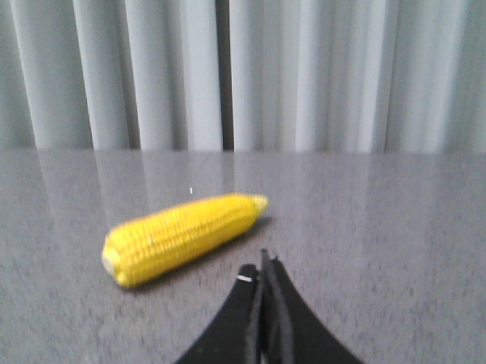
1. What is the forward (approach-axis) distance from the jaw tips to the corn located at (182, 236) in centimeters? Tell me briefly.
Something like 20.6 centimetres.
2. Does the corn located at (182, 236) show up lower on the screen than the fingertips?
No.
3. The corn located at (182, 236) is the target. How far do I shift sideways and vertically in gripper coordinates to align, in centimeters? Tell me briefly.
Go 6.8 centimetres left and 9.1 centimetres down.
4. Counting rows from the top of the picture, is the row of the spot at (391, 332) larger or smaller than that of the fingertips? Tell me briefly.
The row number is larger for the spot at (391, 332).
